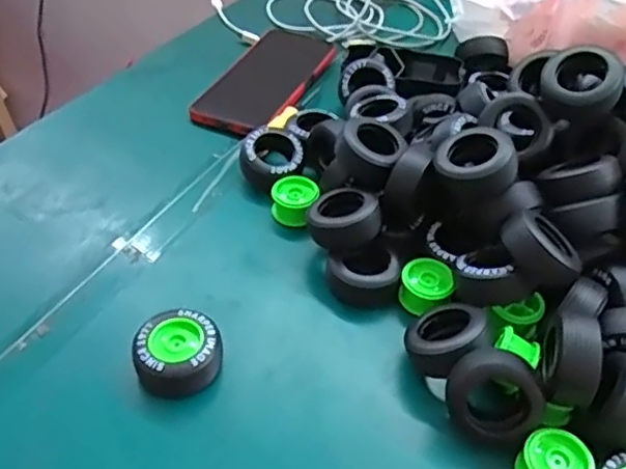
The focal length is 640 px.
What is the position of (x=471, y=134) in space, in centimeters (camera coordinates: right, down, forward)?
(10.1, -6.4, 41.0)

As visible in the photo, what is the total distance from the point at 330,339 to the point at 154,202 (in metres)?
0.180

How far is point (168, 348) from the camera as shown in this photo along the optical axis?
14.24 inches

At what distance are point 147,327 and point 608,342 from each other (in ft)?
0.849

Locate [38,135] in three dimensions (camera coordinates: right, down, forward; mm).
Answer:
(-224, -81, 525)

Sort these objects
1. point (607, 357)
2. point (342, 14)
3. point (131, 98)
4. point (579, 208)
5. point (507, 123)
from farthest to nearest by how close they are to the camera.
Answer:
1. point (342, 14)
2. point (131, 98)
3. point (507, 123)
4. point (579, 208)
5. point (607, 357)

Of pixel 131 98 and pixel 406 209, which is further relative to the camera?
pixel 131 98

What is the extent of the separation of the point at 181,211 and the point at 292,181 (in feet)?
0.278

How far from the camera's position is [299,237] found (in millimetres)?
471

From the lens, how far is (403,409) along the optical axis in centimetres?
36.2

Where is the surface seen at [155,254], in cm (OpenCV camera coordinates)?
(-10.7, 1.4, 43.8)

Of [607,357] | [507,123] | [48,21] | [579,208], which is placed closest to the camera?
[607,357]

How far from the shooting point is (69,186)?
48.8 cm

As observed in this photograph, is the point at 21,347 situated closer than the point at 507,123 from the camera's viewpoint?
Yes

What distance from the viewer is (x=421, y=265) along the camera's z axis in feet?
1.360

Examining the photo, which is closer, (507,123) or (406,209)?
(406,209)

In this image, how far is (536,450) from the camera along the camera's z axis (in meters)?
0.327

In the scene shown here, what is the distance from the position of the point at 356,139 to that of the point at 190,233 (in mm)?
134

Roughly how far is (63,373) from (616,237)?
0.345 meters

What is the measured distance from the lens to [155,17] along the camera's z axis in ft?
4.447

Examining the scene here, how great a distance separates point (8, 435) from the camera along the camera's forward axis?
1.113 feet

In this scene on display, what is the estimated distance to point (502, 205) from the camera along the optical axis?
395 mm

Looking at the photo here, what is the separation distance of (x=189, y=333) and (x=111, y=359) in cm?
5.0
